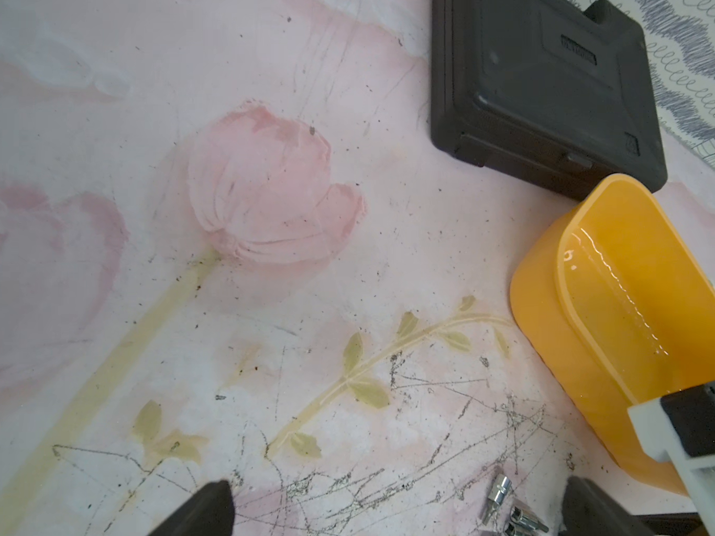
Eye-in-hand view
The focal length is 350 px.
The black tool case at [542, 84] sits 298mm from the gripper's fingertips.
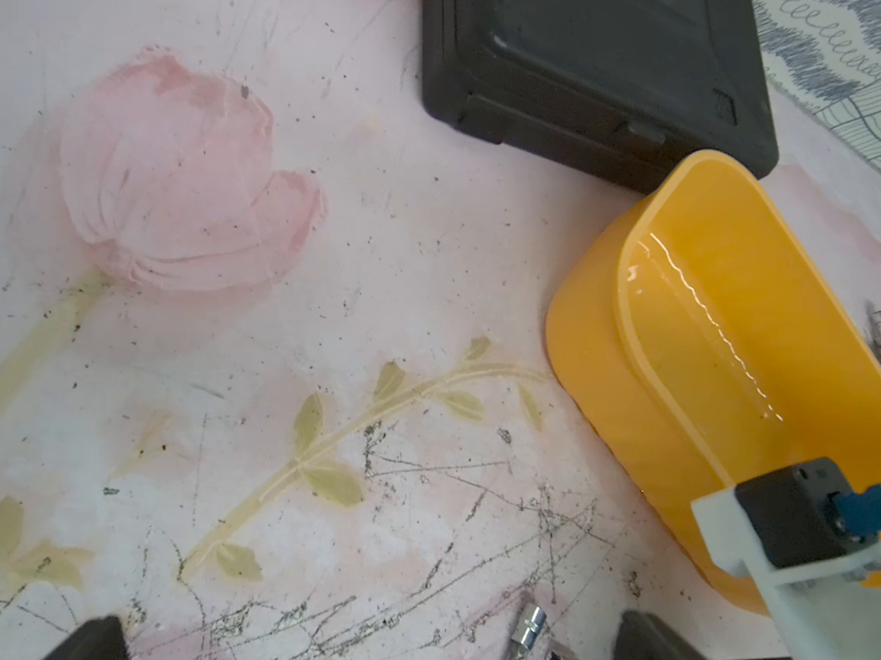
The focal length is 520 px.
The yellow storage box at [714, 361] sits 355mm from the gripper's fingertips.
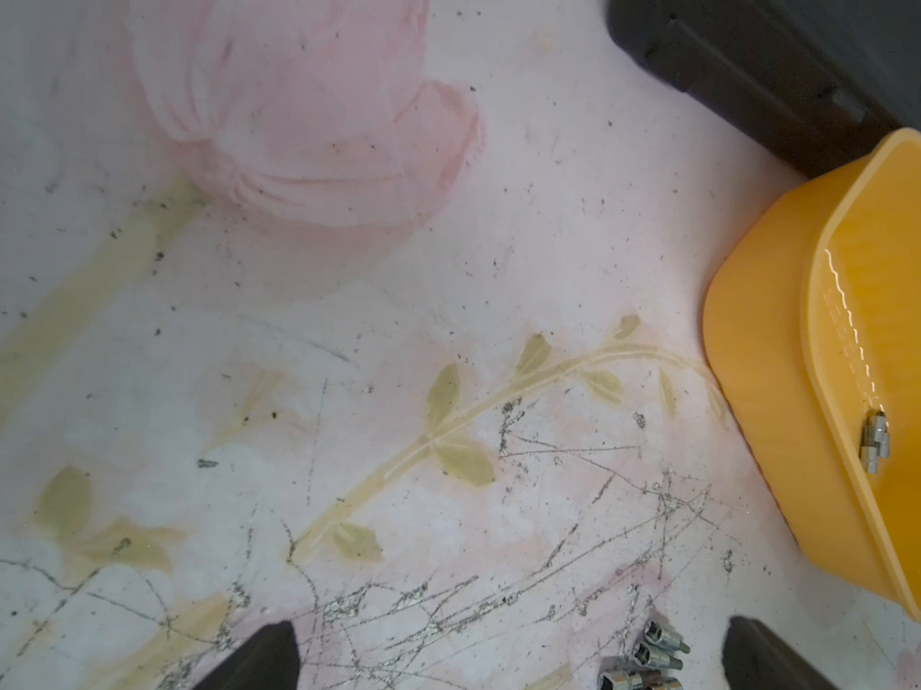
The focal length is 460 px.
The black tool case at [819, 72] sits 260mm from the gripper's fingertips.
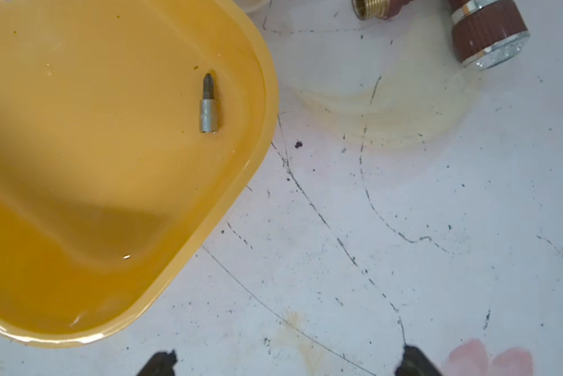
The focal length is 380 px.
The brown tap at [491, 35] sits 205mm from the gripper's fingertips.
